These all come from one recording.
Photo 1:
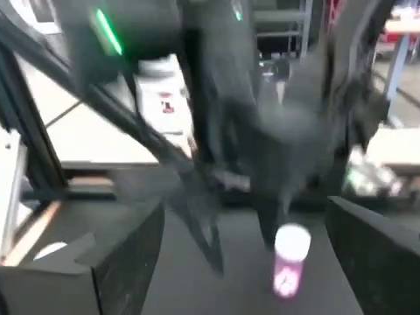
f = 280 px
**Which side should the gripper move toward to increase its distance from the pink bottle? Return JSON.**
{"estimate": "left"}

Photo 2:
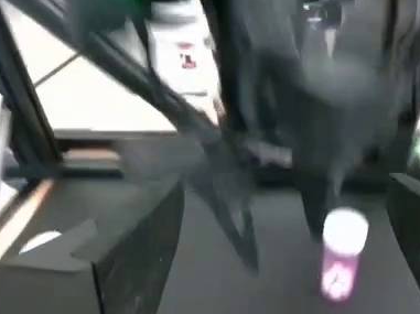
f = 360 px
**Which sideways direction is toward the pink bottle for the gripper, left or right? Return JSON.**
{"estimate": "right"}

